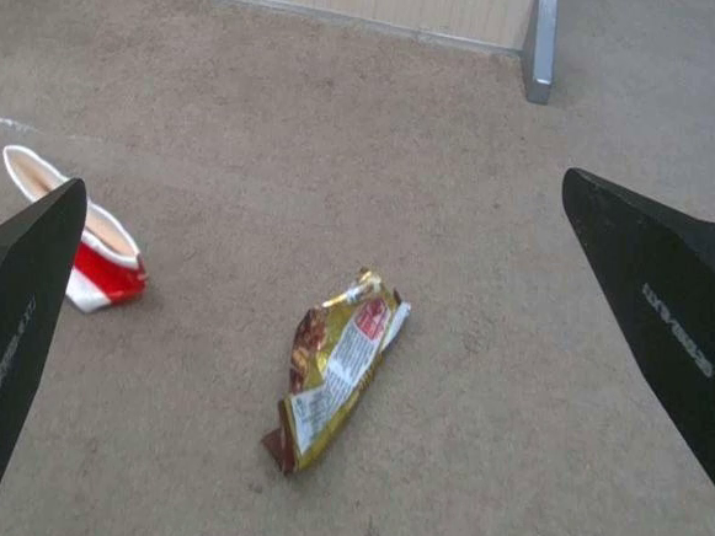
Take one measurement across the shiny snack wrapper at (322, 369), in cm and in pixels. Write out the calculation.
Real span: about 6.9 cm
Edge pixels: (291, 350), (362, 393)
Span in the image = sqrt((362 - 291)^2 + (393 - 350)^2) = 83 px
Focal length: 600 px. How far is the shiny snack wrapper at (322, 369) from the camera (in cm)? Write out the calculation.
Depth = focal length * real span / span in the image = 600 * 6.9 / 83 = 49.9 cm
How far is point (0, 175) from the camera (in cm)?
69.8
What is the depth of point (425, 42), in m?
1.059
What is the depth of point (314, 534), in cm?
44.9
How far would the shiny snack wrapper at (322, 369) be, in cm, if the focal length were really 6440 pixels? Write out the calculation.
Depth = focal length * real span / span in the image = 6440 * 6.9 / 83 = 535.4 cm
